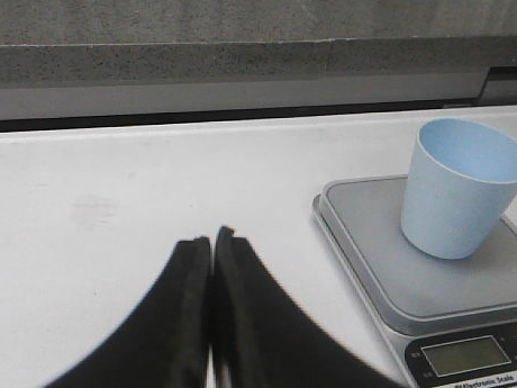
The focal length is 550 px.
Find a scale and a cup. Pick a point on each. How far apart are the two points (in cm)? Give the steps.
Scale: pixel (473, 328), depth ≈ 37.8 cm
Cup: pixel (481, 155), depth ≈ 40.4 cm
Difference in the image plane ≈ 11.9 cm
Depth difference = 40.4 - 37.8 = 2.6 cm
Total distance = sqrt(difference in the image plane^2 + depth difference^2) = sqrt(11.9^2 + 2.6^2) = 12.2 cm
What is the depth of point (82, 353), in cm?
36.5
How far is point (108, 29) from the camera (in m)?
0.552
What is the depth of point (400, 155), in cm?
58.1
